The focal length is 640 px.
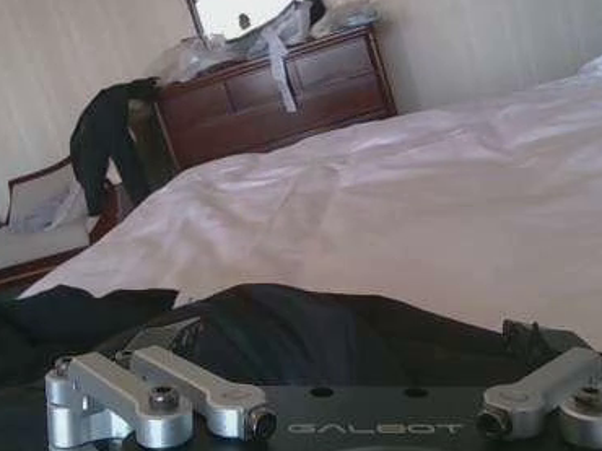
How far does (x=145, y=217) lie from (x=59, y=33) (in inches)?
108.18

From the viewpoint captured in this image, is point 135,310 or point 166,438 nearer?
point 166,438

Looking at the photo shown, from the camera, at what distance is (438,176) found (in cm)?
90.6

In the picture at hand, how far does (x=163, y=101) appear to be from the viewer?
3.15 m

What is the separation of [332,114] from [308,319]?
2.75 m

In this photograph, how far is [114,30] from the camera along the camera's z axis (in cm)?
354.9

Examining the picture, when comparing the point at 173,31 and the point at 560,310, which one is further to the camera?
the point at 173,31

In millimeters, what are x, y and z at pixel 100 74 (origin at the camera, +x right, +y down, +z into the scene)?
(-1149, -868, 3634)

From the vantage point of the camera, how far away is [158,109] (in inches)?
124.46

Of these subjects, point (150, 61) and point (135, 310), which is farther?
point (150, 61)

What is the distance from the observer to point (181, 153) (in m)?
3.22

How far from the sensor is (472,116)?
1.31 m

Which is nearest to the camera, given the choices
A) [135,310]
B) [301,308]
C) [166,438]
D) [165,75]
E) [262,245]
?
[166,438]

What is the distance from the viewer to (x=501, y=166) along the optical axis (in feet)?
2.83

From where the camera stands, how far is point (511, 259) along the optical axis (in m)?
0.55

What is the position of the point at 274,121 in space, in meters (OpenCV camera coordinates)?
(-0.131, -0.508, 3.087)

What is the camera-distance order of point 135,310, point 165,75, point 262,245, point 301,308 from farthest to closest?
1. point 165,75
2. point 262,245
3. point 135,310
4. point 301,308

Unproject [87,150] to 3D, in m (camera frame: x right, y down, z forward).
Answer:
(-0.970, -0.342, 2.908)

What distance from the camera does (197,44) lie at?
10.220 feet

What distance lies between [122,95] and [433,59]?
1613 millimetres

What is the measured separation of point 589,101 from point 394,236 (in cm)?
57.3

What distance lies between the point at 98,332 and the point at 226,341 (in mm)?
206

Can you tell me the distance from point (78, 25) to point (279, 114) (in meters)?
1.38
